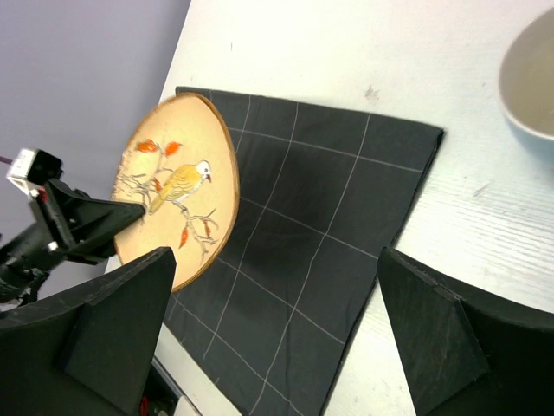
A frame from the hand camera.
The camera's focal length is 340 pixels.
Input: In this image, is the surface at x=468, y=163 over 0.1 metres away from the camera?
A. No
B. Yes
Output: B
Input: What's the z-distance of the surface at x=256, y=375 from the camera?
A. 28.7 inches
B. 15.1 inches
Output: B
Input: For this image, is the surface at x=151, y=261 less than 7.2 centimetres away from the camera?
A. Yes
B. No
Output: B
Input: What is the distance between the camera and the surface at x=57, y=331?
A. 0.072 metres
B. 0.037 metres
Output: A
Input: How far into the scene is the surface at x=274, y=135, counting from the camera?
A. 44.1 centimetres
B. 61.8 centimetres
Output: A
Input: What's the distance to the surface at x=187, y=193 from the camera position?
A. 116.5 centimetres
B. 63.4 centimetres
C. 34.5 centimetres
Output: C
